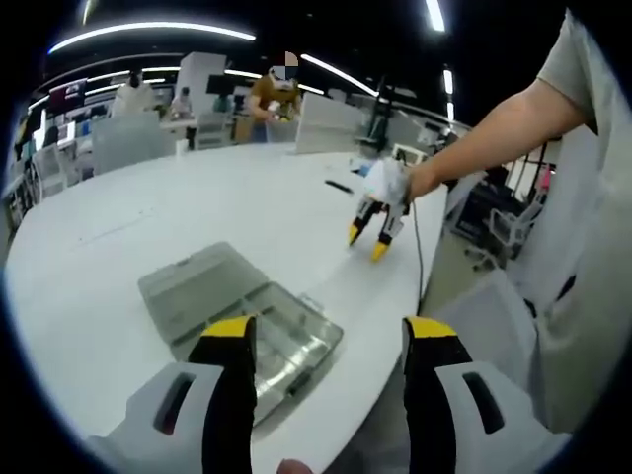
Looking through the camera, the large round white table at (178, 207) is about forty-four centimetres away.
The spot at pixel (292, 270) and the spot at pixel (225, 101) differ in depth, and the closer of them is the spot at pixel (292, 270).
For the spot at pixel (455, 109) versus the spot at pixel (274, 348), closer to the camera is the spot at pixel (274, 348).
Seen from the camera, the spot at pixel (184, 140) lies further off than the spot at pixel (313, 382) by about fifty-eight centimetres.
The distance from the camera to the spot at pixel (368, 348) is twenty-five centimetres.
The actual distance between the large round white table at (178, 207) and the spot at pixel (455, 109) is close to five hundred thirty-nine centimetres.
